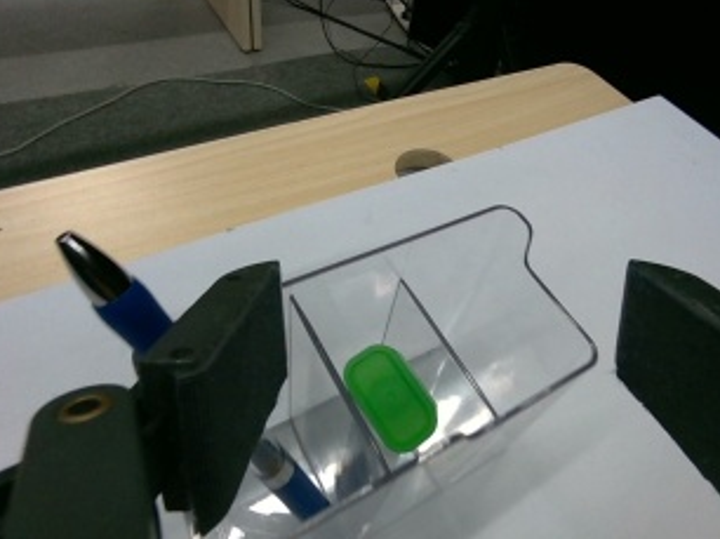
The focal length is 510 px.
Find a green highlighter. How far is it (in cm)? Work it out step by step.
Location: (396, 403)
Opposite edges: (361, 351), (421, 441)
Size in pixels = sqrt((421 - 361)^2 + (441 - 351)^2) = 108 px
Physical size ≈ 2.5 cm
Depth = focal length * physical size / size in pixels = 510 * 2.5 / 108 = 11.8 cm
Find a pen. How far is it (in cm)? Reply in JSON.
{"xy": [130, 309], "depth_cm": 11.3}
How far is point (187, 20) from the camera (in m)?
1.604
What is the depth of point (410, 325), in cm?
17.7
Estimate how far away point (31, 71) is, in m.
1.324
